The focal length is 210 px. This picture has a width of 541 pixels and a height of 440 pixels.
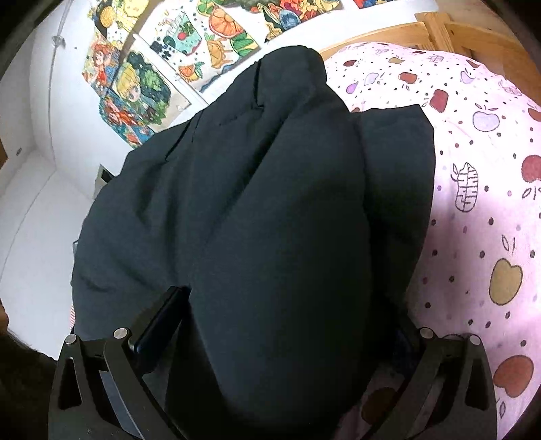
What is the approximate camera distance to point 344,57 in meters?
0.194

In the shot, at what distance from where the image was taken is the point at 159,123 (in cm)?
67.8

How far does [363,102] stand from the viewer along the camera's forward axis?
128mm

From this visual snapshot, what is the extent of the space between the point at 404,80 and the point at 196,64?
0.614 meters

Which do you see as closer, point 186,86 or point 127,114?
point 186,86

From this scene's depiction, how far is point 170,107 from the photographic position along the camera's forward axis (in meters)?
0.607

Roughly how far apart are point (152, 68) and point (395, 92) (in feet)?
2.488

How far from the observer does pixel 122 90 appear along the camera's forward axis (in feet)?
1.768

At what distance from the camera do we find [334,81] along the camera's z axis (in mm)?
177

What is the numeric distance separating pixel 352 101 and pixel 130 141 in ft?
3.472

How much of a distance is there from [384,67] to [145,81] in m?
0.780

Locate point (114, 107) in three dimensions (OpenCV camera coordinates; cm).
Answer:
(-70.6, -54.0, 61.5)

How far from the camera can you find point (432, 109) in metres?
0.075

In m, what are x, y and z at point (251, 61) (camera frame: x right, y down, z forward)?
(-0.054, -0.452, 0.432)

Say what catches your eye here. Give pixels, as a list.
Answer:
- bedsheet [480,190]

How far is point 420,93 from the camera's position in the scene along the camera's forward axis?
86 mm

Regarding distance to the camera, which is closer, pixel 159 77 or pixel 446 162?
pixel 446 162

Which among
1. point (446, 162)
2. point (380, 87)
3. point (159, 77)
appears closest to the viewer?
point (446, 162)
